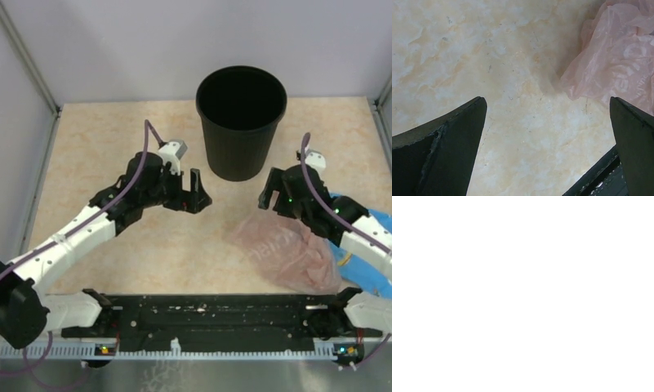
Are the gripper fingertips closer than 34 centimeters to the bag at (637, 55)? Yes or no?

Yes.

